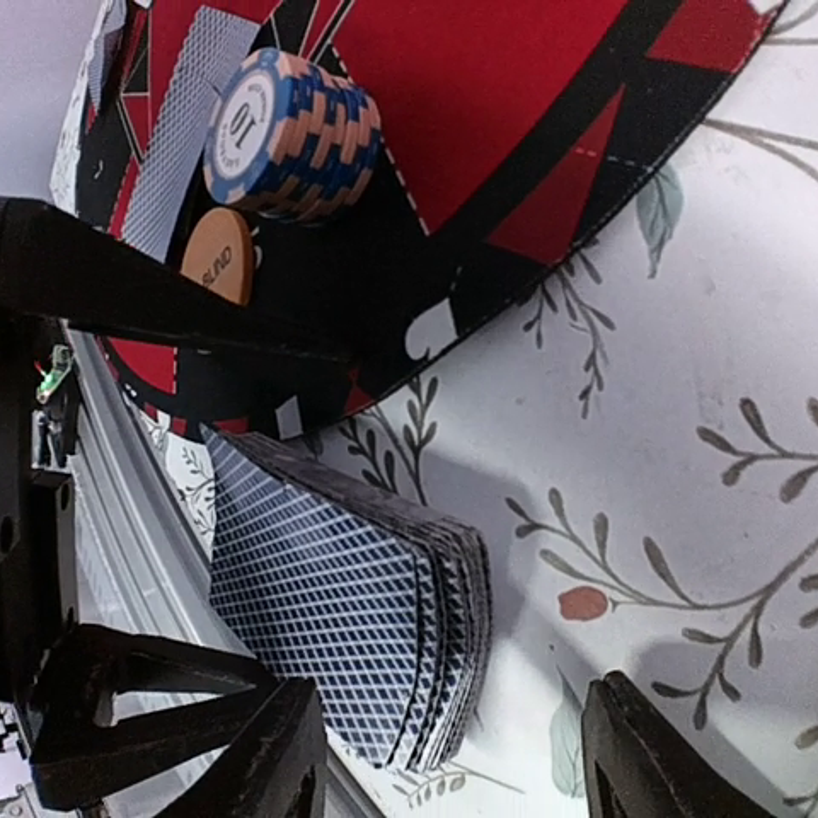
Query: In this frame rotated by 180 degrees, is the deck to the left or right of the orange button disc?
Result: Left.
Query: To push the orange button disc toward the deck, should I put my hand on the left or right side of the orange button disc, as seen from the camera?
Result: Left.
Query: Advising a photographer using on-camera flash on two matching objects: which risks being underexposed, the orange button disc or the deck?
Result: The orange button disc.
